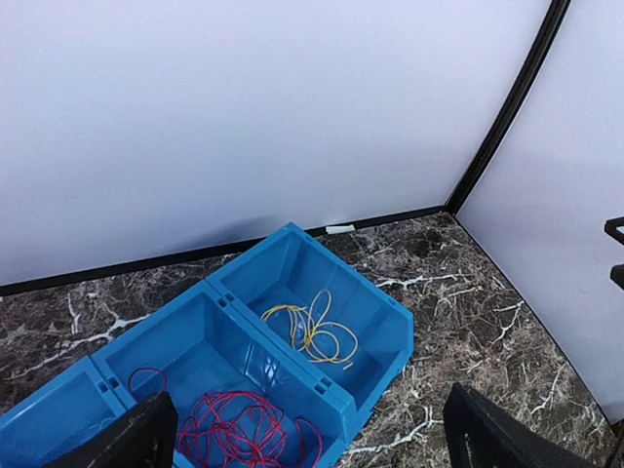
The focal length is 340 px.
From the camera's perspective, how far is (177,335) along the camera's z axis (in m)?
0.360

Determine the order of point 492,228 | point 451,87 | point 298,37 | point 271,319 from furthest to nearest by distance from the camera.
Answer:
point 492,228 > point 451,87 > point 271,319 > point 298,37

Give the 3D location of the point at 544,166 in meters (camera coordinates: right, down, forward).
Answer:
(0.539, -0.155, 0.604)

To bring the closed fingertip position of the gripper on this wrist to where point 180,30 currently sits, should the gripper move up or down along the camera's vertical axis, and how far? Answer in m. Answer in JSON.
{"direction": "up", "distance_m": 0.272}

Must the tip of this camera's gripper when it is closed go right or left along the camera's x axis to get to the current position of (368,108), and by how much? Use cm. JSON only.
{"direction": "right", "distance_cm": 9.8}

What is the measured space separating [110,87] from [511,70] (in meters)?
0.737

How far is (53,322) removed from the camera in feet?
1.209

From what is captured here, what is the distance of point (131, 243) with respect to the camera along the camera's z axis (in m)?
0.469

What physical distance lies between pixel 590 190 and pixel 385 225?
46.6cm

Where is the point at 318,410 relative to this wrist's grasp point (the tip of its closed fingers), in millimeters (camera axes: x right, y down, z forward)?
(12, 126, 219)

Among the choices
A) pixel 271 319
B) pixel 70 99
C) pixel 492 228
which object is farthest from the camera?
pixel 492 228

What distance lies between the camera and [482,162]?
73.4cm

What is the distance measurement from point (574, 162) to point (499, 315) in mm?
366

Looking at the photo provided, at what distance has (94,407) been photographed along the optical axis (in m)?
0.282

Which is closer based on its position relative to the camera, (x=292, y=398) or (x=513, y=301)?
(x=292, y=398)

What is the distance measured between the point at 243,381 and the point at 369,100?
43.9 cm

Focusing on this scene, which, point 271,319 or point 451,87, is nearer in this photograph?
point 271,319

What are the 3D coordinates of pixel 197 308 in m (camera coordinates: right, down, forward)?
(-0.120, 0.082, 0.359)

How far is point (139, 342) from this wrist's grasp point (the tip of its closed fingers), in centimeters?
27.3

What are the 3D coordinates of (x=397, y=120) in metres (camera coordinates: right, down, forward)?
(0.161, -0.198, 0.539)

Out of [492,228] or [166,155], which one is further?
[492,228]

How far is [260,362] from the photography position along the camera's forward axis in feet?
1.116

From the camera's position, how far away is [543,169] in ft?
1.991

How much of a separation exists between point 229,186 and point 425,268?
1.309ft

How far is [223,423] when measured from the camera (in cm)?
34.6

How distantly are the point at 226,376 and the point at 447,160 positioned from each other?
62.7cm

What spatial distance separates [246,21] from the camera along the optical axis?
0.318 meters
